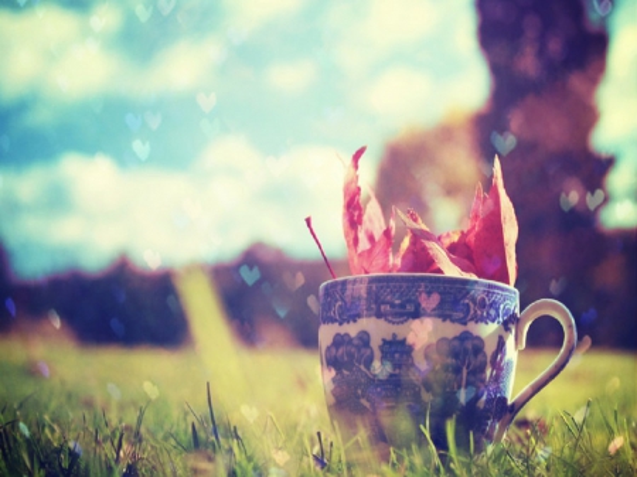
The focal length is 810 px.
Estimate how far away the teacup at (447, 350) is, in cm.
30.6
